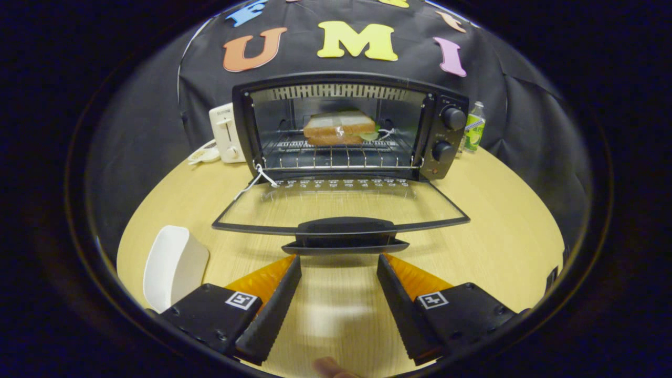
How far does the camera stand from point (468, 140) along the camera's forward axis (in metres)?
0.381

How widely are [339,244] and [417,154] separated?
18.4cm

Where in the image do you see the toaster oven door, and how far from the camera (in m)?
(341, 205), 0.230 m

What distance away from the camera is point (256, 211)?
0.690ft

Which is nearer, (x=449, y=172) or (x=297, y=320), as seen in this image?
(x=297, y=320)

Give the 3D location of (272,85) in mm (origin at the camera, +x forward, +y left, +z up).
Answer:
(148, 78, 146)

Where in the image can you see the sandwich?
(340, 127)

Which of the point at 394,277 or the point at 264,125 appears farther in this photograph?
the point at 264,125

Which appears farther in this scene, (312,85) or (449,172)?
(449,172)

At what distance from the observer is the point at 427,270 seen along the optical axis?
15.0cm

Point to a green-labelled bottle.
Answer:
[474,127]

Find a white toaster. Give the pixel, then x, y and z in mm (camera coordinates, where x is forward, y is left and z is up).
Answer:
(224, 131), at (259, 226, 145)

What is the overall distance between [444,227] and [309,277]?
17.9 cm

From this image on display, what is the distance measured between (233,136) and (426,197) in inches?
14.37

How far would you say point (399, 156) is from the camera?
261mm

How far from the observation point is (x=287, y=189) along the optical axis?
0.252 m

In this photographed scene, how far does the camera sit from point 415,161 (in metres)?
0.233

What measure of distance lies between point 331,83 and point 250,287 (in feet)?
0.752

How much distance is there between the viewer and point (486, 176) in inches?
11.73

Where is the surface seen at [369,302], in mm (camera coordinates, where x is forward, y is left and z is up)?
(126, -27, -110)

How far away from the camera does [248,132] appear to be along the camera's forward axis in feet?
0.620

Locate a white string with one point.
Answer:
(260, 174)

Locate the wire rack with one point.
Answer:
(338, 153)
